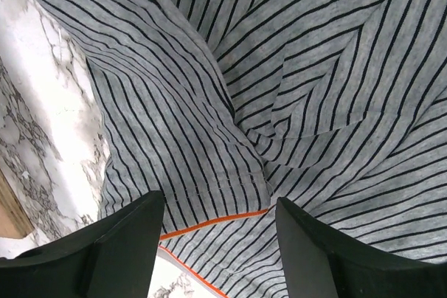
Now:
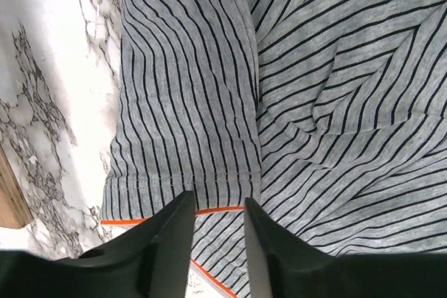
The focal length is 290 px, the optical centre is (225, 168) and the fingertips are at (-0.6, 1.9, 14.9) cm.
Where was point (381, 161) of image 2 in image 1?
[344, 162]
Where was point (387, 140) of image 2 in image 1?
[348, 140]
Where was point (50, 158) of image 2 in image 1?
[40, 172]
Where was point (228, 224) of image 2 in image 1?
[211, 229]
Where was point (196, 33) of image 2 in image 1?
[151, 55]
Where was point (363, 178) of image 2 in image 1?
[335, 181]
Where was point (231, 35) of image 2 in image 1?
[181, 50]
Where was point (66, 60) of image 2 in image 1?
[40, 82]
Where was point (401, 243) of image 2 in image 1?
[373, 242]
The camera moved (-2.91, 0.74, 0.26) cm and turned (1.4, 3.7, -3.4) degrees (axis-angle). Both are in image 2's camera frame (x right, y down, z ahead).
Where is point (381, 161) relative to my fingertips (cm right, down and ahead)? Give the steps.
In image 1: (344, 162)
Lens distortion: small
With the camera's turn undone = (344, 162) rotated by (-1.4, -3.7, 3.4) degrees = (323, 175)
Parallax in x = 323 - 381 = -58 px
Pixels from centre = 323 - 225 = 98 px
Depth = (focal length × move right - pixels from centre × move ahead) / parallax = (290 × (-2.91) - 98 × 0.26) / (-58) = (-843.9 - 25.48) / (-58) = -869.38 / (-58) = 15.0 cm
Right of the camera = (x - centre x) × depth / focal length = (381 - 225) × 15.0 / 290 = 8.1 cm
Down from the camera = (y - centre y) × depth / focal length = (161 - 168) × 15.0 / 290 = -0.4 cm
From the fingertips = (right, down, depth) - fingertips = (8.1, -0.4, 15.0) - (-0.6, 1.9, 14.9) = (8.7, -2.3, 0.1) cm
Between the fingers? no
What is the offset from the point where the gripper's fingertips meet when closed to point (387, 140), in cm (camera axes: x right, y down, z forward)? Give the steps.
In image 1: (348, 140)
Lens distortion: small
With the camera's turn undone = (348, 140) rotated by (-1.4, -3.7, 3.4) degrees = (327, 154)
Parallax in x = 327 - 387 = -60 px
Pixels from centre = 327 - 225 = 102 px
Depth = (focal length × move right - pixels from centre × move ahead) / parallax = (290 × (-2.91) - 102 × 0.26) / (-60) = (-843.9 - 26.52) / (-60) = -870.42 / (-60) = 14.5 cm
Right of the camera = (x - centre x) × depth / focal length = (387 - 225) × 14.5 / 290 = 8.1 cm
Down from the camera = (y - centre y) × depth / focal length = (140 - 168) × 14.5 / 290 = -1.4 cm
From the fingertips = (right, down, depth) - fingertips = (8.1, -1.4, 14.5) - (-0.6, 1.9, 14.9) = (8.7, -3.3, -0.4) cm
Between the fingers? no
